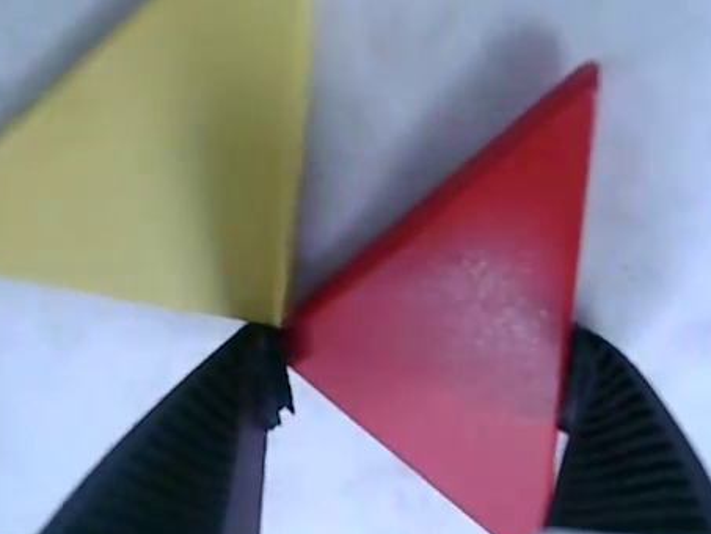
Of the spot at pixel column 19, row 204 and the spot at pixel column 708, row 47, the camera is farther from the spot at pixel column 19, row 204.
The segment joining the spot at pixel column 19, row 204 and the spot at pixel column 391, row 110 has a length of 6.2 centimetres.
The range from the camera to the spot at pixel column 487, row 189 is 9.8 centimetres.
